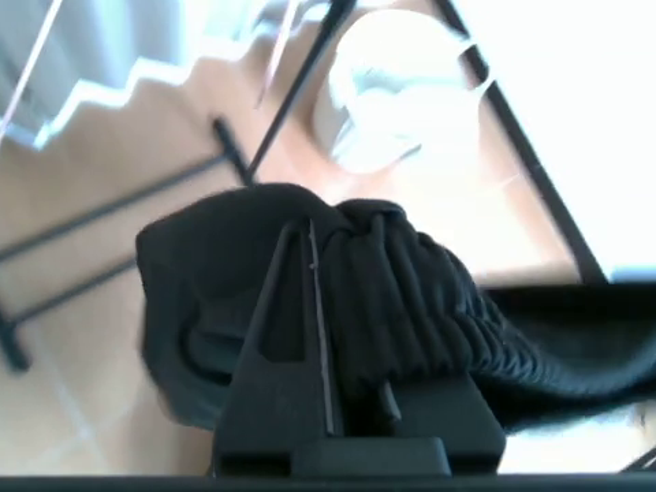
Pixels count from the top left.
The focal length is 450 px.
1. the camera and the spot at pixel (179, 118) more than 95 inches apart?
no
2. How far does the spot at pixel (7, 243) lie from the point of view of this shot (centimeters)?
106.5 centimeters
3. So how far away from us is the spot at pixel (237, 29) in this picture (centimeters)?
124.3 centimeters
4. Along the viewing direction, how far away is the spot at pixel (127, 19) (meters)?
1.006 meters
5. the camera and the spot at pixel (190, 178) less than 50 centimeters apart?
no
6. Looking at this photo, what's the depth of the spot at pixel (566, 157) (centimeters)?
154.1 centimeters
